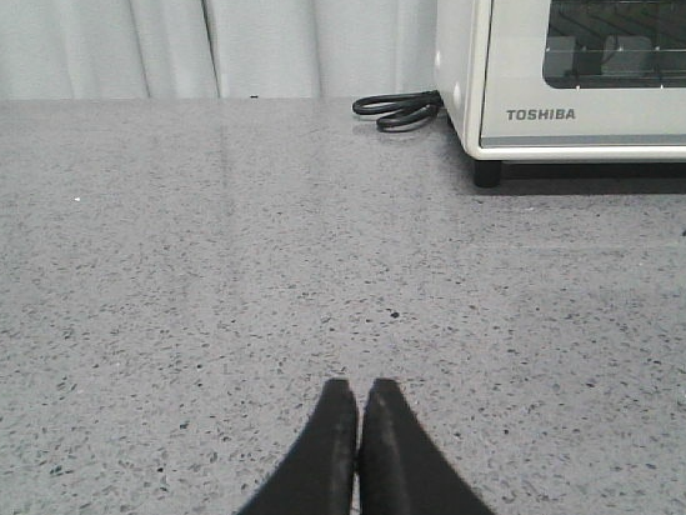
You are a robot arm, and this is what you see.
- Which is further into the scene, pixel <125, 476> or pixel <341, 484>?
- pixel <125, 476>
- Find how much deeper pixel <68, 186> is than pixel <58, 354> in this image. Answer in meters.
- 0.170 m
- What distance is pixel <675, 204> from the camera at, in meters?
- 0.376 m
- If I'm looking through this camera, how far away is pixel <116, 218>, in meters?
- 0.382 m
